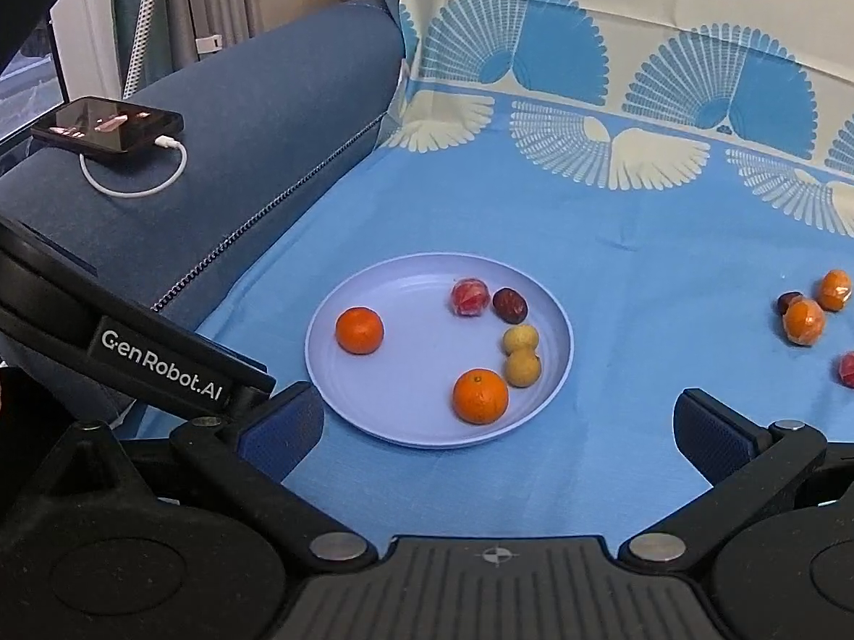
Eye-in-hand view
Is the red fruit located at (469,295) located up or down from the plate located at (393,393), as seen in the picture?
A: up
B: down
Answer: A: up
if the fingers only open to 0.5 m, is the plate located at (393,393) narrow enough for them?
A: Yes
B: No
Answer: A: Yes
